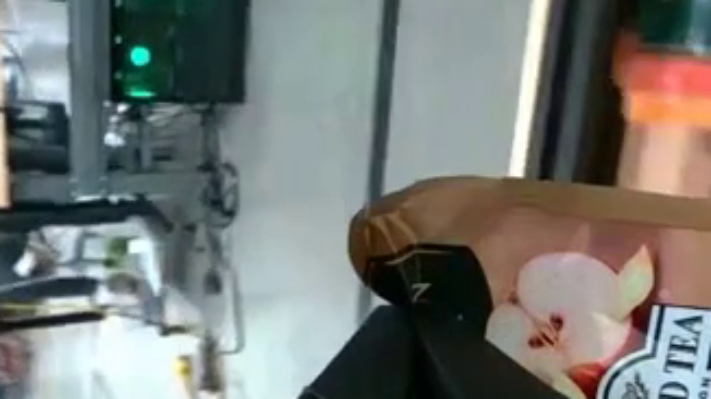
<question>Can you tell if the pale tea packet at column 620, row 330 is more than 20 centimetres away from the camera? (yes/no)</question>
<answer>no</answer>
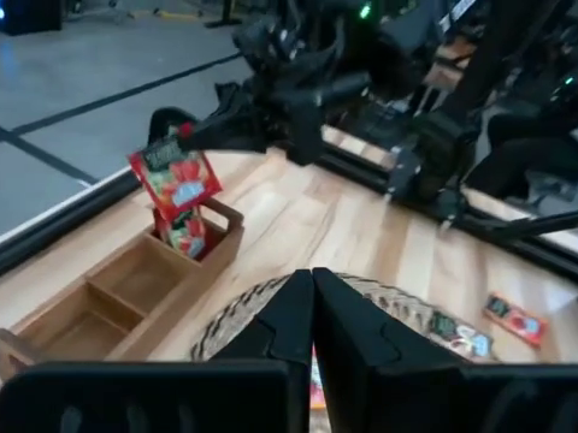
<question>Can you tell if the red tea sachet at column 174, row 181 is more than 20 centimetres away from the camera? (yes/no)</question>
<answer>yes</answer>
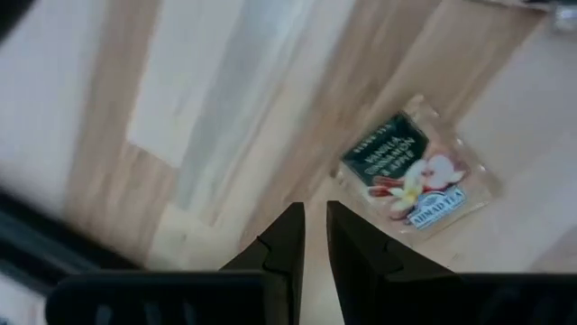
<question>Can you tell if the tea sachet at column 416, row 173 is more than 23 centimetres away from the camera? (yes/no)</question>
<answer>no</answer>
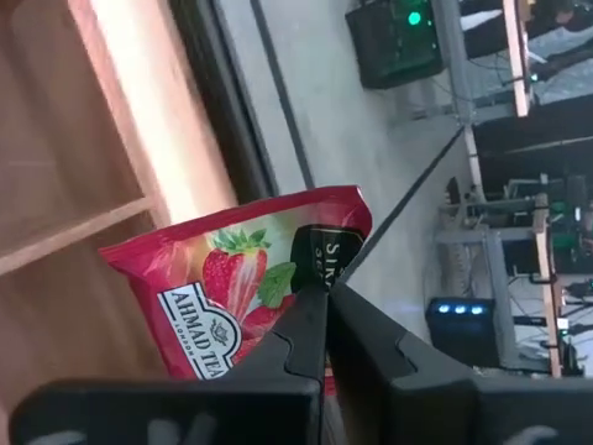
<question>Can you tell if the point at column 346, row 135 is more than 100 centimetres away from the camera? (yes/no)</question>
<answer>yes</answer>
